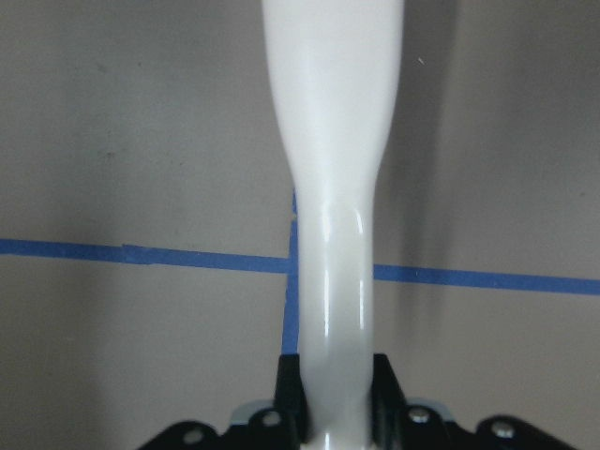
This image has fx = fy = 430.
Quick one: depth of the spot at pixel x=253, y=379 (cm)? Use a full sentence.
Measured from the camera, the spot at pixel x=253, y=379 is 27.1 centimeters away.
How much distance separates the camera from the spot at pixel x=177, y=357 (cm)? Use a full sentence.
Measured from the camera, the spot at pixel x=177, y=357 is 26.7 centimeters away.
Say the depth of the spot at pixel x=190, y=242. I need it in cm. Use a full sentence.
The camera sees the spot at pixel x=190, y=242 at a depth of 24.6 centimeters.
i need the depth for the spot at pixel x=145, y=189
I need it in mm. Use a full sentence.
The range from the camera to the spot at pixel x=145, y=189 is 238 millimeters.
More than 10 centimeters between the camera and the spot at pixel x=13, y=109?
Yes
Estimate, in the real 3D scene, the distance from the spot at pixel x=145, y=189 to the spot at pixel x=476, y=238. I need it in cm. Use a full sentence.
As the crow flies, the spot at pixel x=145, y=189 to the spot at pixel x=476, y=238 is 18.7 centimeters.
